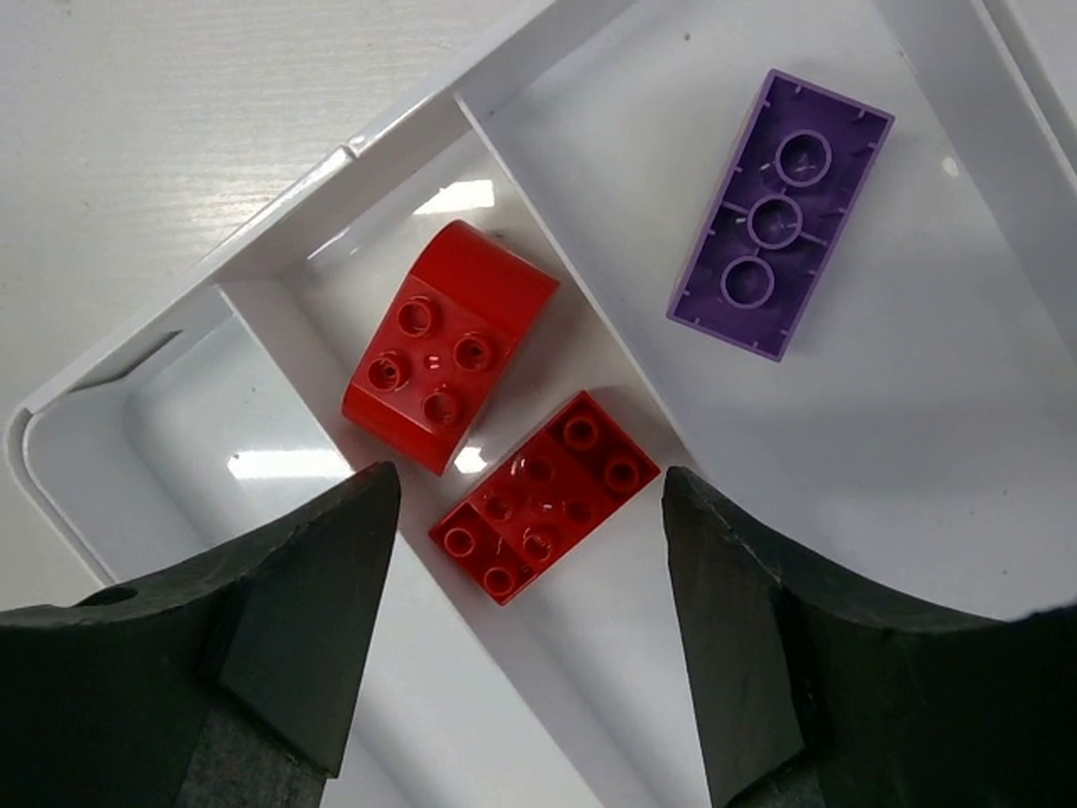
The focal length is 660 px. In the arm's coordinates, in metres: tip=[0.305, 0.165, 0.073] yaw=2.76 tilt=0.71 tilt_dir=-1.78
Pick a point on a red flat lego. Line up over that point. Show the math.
Red flat lego: pixel (542, 494)
Where the gripper would land: (552, 447)
Offset right in the image ≈ -0.003 m
Offset up in the image ≈ -0.014 m
Image right, in the arm's axes = (cos(yaw), sin(yaw)) = (cos(2.76), sin(2.76)) = (-0.928, 0.372)
Image up, in the arm's axes = (-sin(yaw), cos(yaw)) = (-0.372, -0.928)
Move = offset right · image right + offset up · image up = -0.003 · (-0.928, 0.372) + (-0.014) · (-0.372, -0.928) = (0.008, 0.012) m
Goal = tip + move = (0.305, 0.165) + (0.008, 0.012) = (0.313, 0.177) m
Length of the move = √(0.008² + 0.012²) = 0.014 m
Lined up already (within 0.02 m)? 0.014 < 0.02, so yes
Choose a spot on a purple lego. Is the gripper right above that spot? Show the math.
Purple lego: pixel (783, 212)
Where the gripper would land: (552, 447)
Offset right in the image ≈ 0.057 m
Offset up in the image ≈ 0.061 m
Image right, in the arm's axes = (cos(yaw), sin(yaw)) = (cos(2.76), sin(2.76)) = (-0.928, 0.372)
Image up, in the arm's axes = (-sin(yaw), cos(yaw)) = (-0.372, -0.928)
Move = offset right · image right + offset up · image up = 0.057 · (-0.928, 0.372) + 0.061 · (-0.372, -0.928) = (-0.076, -0.035) m
Goal = tip + move = (0.305, 0.165) + (-0.076, -0.035) = (0.229, 0.130) m
Length of the move = √((-0.076)² + (-0.035)²) = 0.084 m
Lined up (within 0.02 m)? 0.084 ≥ 0.02, so no
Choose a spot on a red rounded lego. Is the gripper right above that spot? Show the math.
Red rounded lego: pixel (446, 347)
Where the gripper would land: (552, 447)
Offset right in the image ≈ -0.023 m
Offset up in the image ≈ 0.028 m
Image right, in the arm's axes = (cos(yaw), sin(yaw)) = (cos(2.76), sin(2.76)) = (-0.928, 0.372)
Image up, in the arm's axes = (-sin(yaw), cos(yaw)) = (-0.372, -0.928)
Move = offset right · image right + offset up · image up = -0.023 · (-0.928, 0.372) + 0.028 · (-0.372, -0.928) = (0.011, -0.035) m
Goal = tip + move = (0.305, 0.165) + (0.011, -0.035) = (0.316, 0.130) m
Length of the move = √(0.011² + (-0.035)²) = 0.037 m
Lined up (within 0.02 m)? 0.037 ≥ 0.02, so no
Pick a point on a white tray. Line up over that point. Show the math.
White tray: pixel (403, 122)
Where the gripper would land: (552, 447)
Offset right in the image ≈ -0.032 m
Offset up in the image ≈ 0.081 m
Image right, in the arm's axes = (cos(yaw), sin(yaw)) = (cos(2.76), sin(2.76)) = (-0.928, 0.372)
Image up, in the arm's axes = (-sin(yaw), cos(yaw)) = (-0.372, -0.928)
Move = offset right · image right + offset up · image up = -0.032 · (-0.928, 0.372) + 0.081 · (-0.372, -0.928) = (0.000, -0.087) m
Goal = tip + move = (0.305, 0.165) + (0.000, -0.087) = (0.305, 0.078) m
Length of the move = √(0.000² + (-0.087)²) = 0.087 m
Lined up already (within 0.02 m)? 0.087 ≥ 0.02, so no
